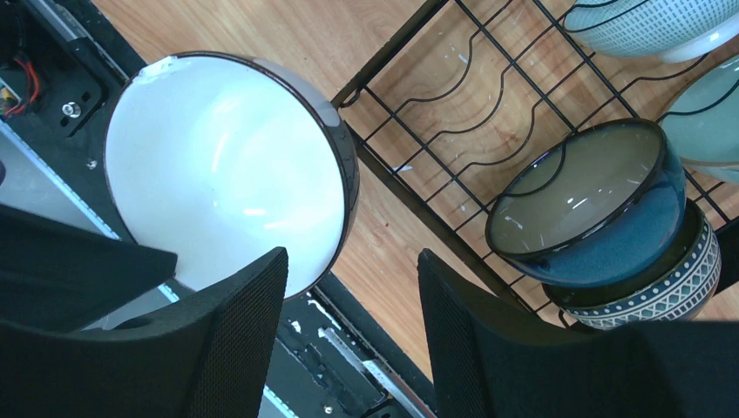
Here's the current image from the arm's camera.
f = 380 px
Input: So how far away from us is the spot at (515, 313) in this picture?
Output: Estimated at 8.3 centimeters.
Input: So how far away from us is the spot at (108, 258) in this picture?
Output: Estimated at 16.2 centimeters.
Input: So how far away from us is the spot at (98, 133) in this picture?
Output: Estimated at 34.9 centimeters.
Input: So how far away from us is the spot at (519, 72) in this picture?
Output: Estimated at 28.4 centimeters.
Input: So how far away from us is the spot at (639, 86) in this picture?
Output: Estimated at 29.1 centimeters.
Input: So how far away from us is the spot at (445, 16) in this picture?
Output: Estimated at 29.4 centimeters.
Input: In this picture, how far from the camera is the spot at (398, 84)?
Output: Looks like 31.2 centimeters.
